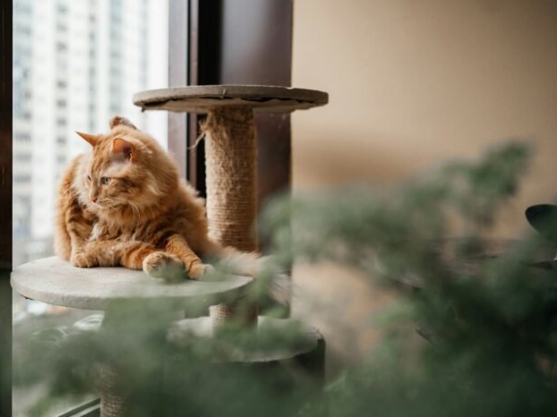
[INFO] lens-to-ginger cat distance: 3.7 feet
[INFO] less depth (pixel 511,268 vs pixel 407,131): pixel 511,268
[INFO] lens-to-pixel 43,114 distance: 4.1 feet
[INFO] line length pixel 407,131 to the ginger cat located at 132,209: 1.8 feet
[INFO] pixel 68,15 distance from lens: 4.3 feet
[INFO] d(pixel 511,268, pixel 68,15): 3.3 feet
